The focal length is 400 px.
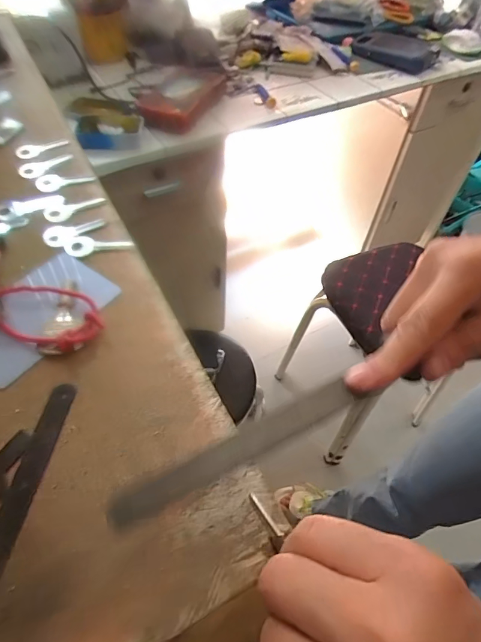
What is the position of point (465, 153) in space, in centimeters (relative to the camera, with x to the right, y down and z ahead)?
(65.5, -48.7, 117.3)

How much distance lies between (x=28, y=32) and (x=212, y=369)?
2.326ft

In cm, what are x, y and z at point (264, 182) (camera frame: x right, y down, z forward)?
(6.9, -39.3, 113.7)

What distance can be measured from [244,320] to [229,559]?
1.204m

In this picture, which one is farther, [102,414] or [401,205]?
[401,205]

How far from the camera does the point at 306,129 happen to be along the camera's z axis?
3.283 ft

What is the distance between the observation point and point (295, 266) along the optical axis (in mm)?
1464

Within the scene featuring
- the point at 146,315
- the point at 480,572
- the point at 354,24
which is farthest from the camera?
the point at 354,24

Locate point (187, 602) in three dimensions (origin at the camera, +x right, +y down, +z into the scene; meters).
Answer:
(-0.021, 0.110, 0.156)

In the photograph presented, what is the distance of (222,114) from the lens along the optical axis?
0.701 m

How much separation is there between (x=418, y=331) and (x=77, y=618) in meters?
0.182

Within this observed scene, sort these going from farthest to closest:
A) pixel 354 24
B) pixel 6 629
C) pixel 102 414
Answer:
pixel 354 24 > pixel 102 414 > pixel 6 629

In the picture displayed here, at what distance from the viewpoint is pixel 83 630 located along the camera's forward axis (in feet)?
0.490

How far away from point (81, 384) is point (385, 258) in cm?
79.4

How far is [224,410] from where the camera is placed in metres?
0.206

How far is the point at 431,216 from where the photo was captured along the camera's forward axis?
1.324 m

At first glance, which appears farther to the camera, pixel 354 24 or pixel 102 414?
pixel 354 24

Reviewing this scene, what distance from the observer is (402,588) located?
113mm

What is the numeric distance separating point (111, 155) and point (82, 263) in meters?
0.426

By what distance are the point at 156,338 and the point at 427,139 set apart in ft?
3.494

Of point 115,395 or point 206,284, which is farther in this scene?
point 206,284

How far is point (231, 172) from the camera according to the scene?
1048 millimetres

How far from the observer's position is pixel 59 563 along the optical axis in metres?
0.162
